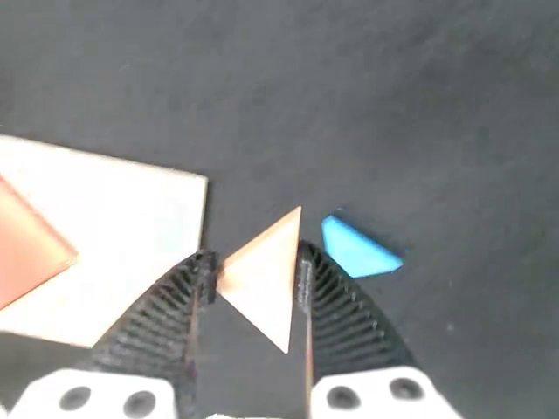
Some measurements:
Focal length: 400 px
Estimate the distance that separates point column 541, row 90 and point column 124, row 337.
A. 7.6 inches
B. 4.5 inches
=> A. 7.6 inches
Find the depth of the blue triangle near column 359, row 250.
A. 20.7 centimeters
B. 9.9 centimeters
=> A. 20.7 centimeters
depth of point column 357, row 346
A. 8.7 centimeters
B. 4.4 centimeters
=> A. 8.7 centimeters
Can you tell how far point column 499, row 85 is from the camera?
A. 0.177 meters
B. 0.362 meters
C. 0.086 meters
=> A. 0.177 meters
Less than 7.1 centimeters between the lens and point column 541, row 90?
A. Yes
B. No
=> B. No
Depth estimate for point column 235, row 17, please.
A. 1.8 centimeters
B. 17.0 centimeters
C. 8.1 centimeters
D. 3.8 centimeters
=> B. 17.0 centimeters
